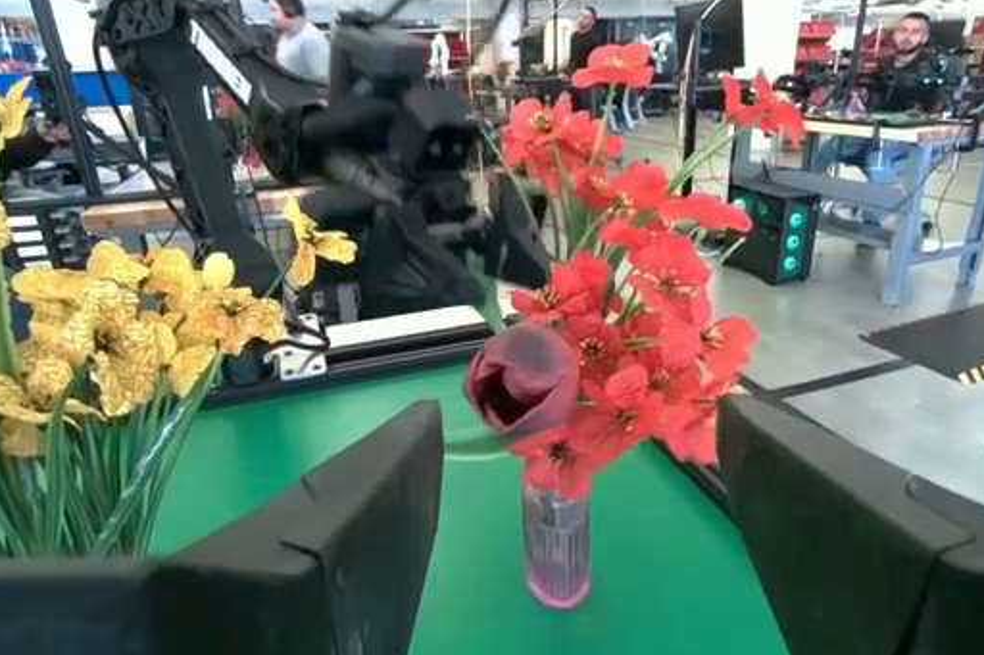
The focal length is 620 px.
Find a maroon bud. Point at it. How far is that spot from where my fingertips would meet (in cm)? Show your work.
Where the fingertips would meet: at (573, 429), depth ≈ 10.9 cm
Maroon bud: at (519, 379), depth ≈ 19.3 cm
Forward = object depth - fingertip depth = 19.3 - 10.9 = 8.4 cm
Right of the fingertips ≈ -0.8 cm
Down from the fingertips ≈ -0.1 cm
Straight-line distance = sqrt(forward^2 + right^2 + down^2) = sqrt(8.4^2 + (-0.8)^2 + (-0.1)^2) = 8.4 cm
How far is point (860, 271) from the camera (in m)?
3.392
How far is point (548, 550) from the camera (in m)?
0.392
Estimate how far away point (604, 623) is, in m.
0.394
